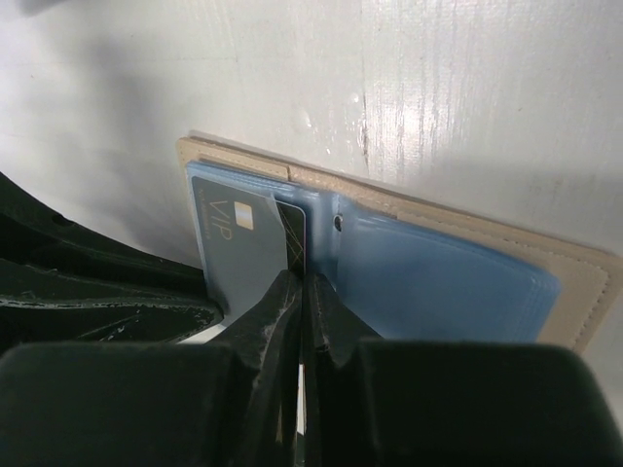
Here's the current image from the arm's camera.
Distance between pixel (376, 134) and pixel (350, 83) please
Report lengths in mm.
17 mm
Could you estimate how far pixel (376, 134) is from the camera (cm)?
11.6 cm
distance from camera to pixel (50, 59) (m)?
0.202 m
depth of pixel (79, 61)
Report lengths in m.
0.188 m
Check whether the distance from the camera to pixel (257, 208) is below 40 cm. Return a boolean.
True
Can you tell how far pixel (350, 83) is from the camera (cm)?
11.3 cm
